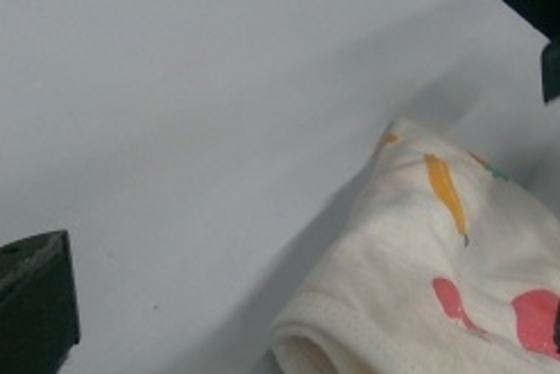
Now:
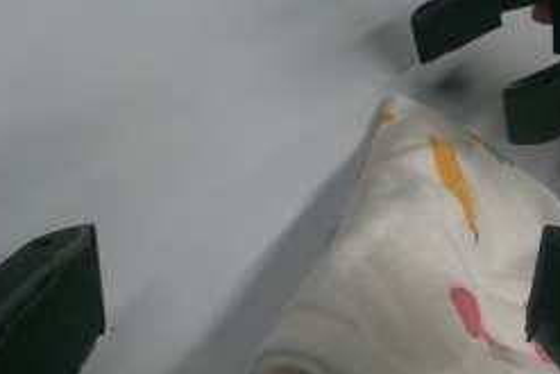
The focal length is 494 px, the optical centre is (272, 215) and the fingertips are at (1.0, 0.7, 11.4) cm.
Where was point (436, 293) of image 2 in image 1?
[420, 281]
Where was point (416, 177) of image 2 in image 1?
[410, 188]
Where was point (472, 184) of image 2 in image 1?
[463, 195]
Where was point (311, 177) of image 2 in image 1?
[323, 189]
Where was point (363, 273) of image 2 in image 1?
[359, 263]
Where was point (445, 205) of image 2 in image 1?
[434, 211]
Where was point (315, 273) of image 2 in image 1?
[321, 263]
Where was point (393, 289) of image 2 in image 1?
[382, 276]
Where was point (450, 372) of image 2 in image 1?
[427, 343]
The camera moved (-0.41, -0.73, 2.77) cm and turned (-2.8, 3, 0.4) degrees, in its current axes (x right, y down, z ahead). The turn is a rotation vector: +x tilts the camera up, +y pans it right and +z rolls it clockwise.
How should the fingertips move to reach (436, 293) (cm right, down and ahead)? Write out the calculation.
Match in image 1: (420, 281)
Lens distortion: small
Corrected for the turn = (420, 281) rotated by (2.8, -3, -0.4) degrees = (392, 255)
Parallax in x = 392 - 436 = -44 px
Pixels from centre = 392 - 272 = 120 px
Depth = (focal length * move right - pixels from centre * move ahead) / parallax = (494 * (-0.41) - 120 * 2.77) / (-44) = (-202.54 - 332.4) / (-44) = -534.94 / (-44) = 12.2 cm
Right of the camera = (x - centre x) * depth / focal length = (436 - 272) * 12.2 / 494 = 4.1 cm
Down from the camera = (y - centre y) * depth / focal length = (293 - 215) * 12.2 / 494 = 1.9 cm
From the fingertips = (right, down, depth) - fingertips = (4.1, 1.9, 12.2) - (1.0, 0.7, 11.4) = (3.1, 1.2, 0.8) cm
If I closed now, would that point be between the fingertips? maybe
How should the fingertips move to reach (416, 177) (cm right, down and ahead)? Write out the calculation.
Match in image 1: (410, 188)
Lens distortion: small
Corrected for the turn = (410, 188) rotated by (2.8, -3, -0.4) degrees = (383, 163)
Parallax in x = 383 - 416 = -33 px
Pixels from centre = 383 - 272 = 111 px
Depth = (focal length * move right - pixels from centre * move ahead) / parallax = (494 * (-0.41) - 111 * 2.77) / (-33) = (-202.54 - 307.47) / (-33) = -510.01 / (-33) = 15.5 cm
Right of the camera = (x - centre x) * depth / focal length = (416 - 272) * 15.5 / 494 = 4.5 cm
Down from the camera = (y - centre y) * depth / focal length = (177 - 215) * 15.5 / 494 = -1.2 cm
From the fingertips = (right, down, depth) - fingertips = (4.5, -1.2, 15.5) - (1.0, 0.7, 11.4) = (3.5, -1.9, 4.1) cm
If I closed now, would that point be between the fingertips? no
